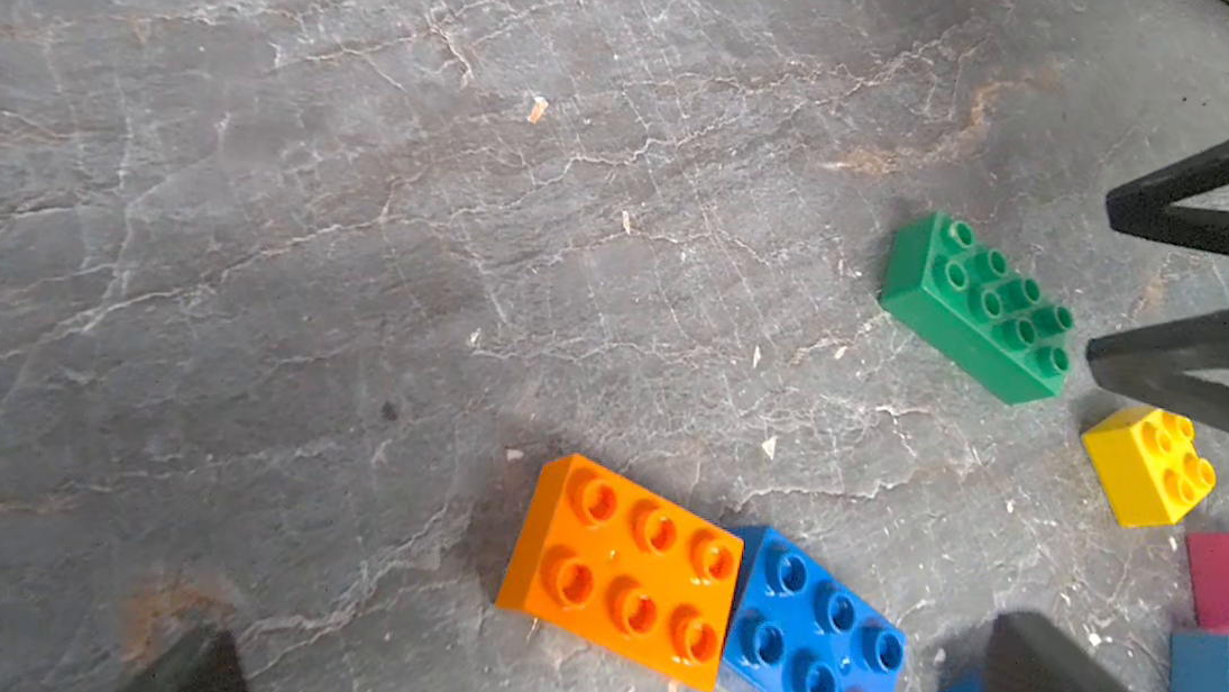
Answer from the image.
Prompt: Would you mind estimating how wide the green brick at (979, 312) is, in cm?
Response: Roughly 3.5 cm

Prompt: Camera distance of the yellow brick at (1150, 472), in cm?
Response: Roughly 25.9 cm

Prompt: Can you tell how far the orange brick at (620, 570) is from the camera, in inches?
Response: Roughly 6.4 in

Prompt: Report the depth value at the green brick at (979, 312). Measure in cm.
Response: Roughly 24.4 cm

